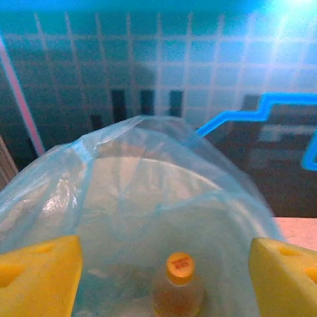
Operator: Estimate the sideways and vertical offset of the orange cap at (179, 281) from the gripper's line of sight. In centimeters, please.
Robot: 1.5 cm right, then 16.5 cm down
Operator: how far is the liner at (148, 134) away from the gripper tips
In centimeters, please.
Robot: approx. 19.0 cm
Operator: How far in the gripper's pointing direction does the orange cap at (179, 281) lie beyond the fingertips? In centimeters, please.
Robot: approx. 11.5 cm
